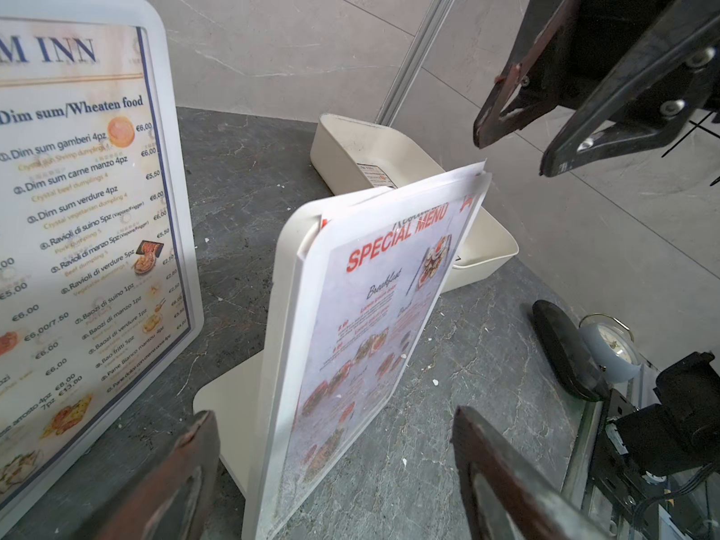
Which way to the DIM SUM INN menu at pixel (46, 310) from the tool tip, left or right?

Left.

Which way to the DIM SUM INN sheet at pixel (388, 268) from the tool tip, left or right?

Right.

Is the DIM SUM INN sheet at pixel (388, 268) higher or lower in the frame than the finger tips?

Higher.

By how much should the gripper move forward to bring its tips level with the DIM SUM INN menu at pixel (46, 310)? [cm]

5.4 centimetres.

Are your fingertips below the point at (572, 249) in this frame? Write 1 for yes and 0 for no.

1.

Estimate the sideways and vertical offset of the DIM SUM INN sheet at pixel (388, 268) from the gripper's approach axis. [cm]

2.4 centimetres to the right / 2.3 centimetres up.

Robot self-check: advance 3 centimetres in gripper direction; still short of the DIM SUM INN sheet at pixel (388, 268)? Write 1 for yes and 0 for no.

1

